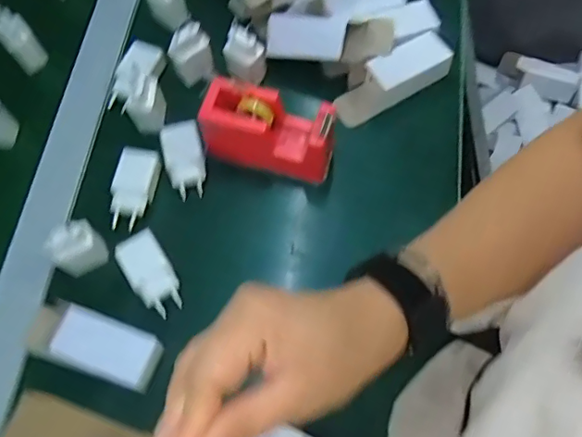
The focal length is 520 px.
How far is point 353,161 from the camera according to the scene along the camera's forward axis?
1.825 ft

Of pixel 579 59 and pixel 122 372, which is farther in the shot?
pixel 579 59

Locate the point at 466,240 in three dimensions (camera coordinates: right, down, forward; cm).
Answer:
(10.2, 1.3, 30.2)

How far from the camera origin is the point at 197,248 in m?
0.517

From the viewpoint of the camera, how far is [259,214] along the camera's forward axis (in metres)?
0.540

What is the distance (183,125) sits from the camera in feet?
1.817

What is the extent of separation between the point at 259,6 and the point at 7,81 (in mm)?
440

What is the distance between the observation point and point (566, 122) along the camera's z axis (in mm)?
320

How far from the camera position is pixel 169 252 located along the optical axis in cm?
51.2

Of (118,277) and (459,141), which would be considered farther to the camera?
(459,141)

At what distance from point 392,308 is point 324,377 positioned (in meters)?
0.054

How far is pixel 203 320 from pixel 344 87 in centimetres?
30.3

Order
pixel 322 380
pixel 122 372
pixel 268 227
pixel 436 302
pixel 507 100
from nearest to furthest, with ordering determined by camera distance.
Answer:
pixel 322 380 < pixel 436 302 < pixel 122 372 < pixel 268 227 < pixel 507 100

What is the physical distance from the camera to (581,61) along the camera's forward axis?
928 mm

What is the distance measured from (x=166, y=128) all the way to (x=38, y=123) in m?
0.387

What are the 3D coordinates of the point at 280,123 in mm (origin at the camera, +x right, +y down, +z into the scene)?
(-10, -97, 529)

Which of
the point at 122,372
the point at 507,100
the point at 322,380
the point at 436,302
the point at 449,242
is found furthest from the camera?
the point at 507,100

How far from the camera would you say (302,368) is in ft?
0.754

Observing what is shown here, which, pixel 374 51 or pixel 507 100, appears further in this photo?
pixel 507 100

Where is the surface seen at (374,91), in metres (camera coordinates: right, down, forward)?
(0.091, -0.140, 0.570)

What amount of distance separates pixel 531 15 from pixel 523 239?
0.764 m

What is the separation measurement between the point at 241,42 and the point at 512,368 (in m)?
0.431

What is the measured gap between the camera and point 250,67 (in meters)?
0.559
